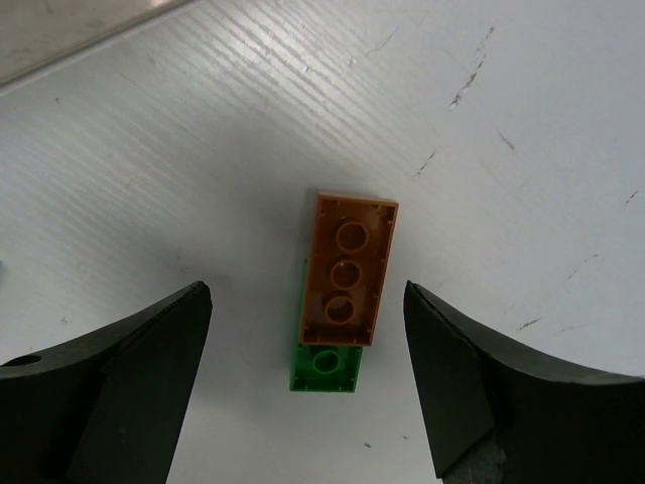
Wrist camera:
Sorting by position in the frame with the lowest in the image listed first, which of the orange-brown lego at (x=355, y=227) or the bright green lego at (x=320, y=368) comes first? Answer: the bright green lego
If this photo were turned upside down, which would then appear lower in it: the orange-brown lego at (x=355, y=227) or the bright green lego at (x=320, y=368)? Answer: the orange-brown lego
